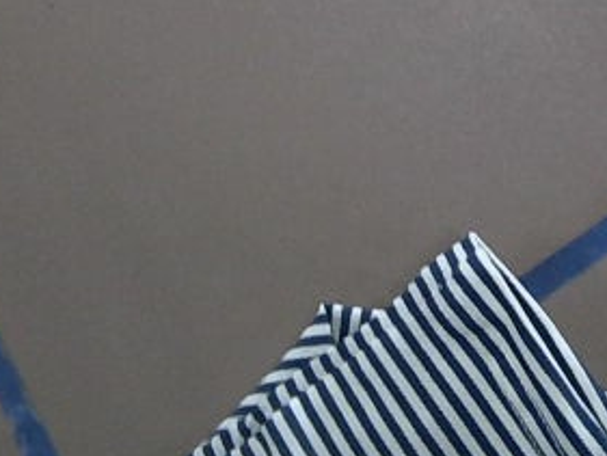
How far is the point at column 152, row 221 from me, looking through this camera?
Approx. 13.7 in

In this picture, how far from the camera is the point at column 68, row 318?
Approx. 13.7 in

What depth does the camera see the point at column 227, row 44 at?
Approx. 14.0 in

What's the camera's distance to the point at column 122, row 94?
Approx. 14.3 in

What is the true 3D distance from the point at column 152, row 221 to the point at column 65, row 288?
Approx. 1.4 in

From this vantage point, how far off is the point at column 199, row 400?
Approx. 12.9 in

From this vantage point, how far off is the point at column 65, row 299?
Approx. 13.8 in

Distance between the point at column 122, row 94 and the point at column 199, row 400 please
Approx. 4.4 in

